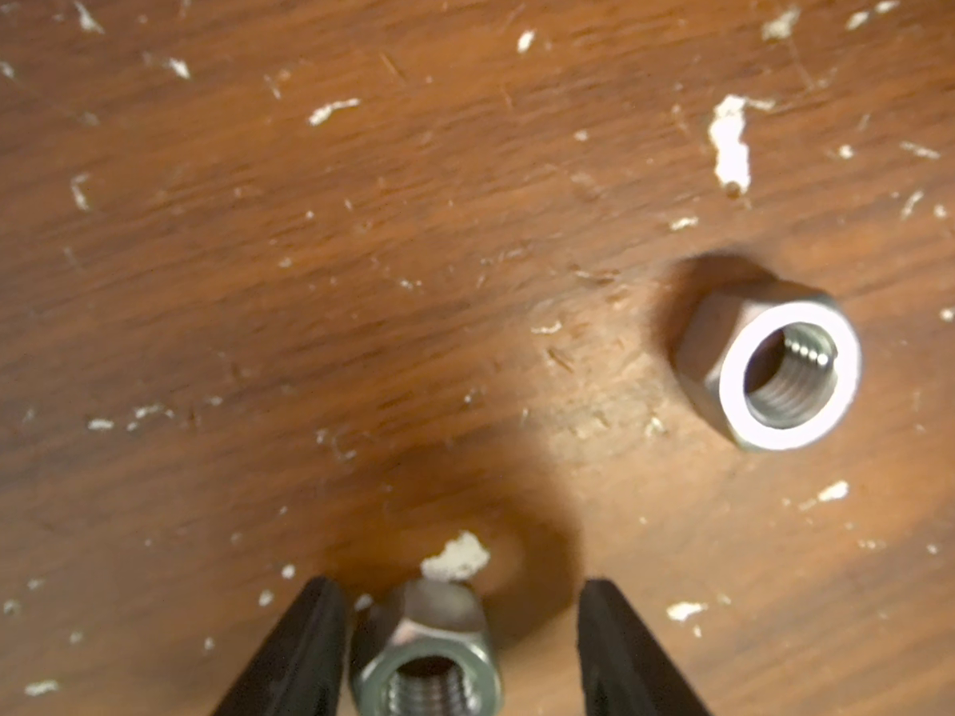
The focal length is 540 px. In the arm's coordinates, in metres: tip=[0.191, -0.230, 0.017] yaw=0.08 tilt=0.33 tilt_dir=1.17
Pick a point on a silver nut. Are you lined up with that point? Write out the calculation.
Silver nut: pixel (429, 666)
Spot straight below the gripper: (454, 591)
Offset right in the picture ~ -0.004 m
Offset up in the picture ~ -0.014 m
Picture right, in the arm's axes = (cos(yaw), sin(yaw)) = (cos(0.08), sin(0.08)) = (0.997, 0.080)
Picture up, in the arm's axes = (-sin(yaw), cos(yaw)) = (-0.080, 0.997)
Move = offset right * picture right + offset up * picture up = -0.004 * (0.997, 0.080) + (-0.014) * (-0.080, 0.997) = (-0.003, -0.014) m
Target = tip + move = (0.191, -0.230) + (-0.003, -0.014) = (0.188, -0.244) m
Length of the move = sqrt((-0.003)**2 + (-0.014)**2) = 0.014 m
Lined up (within 0.02 m)? 0.014 < 0.02, so yes
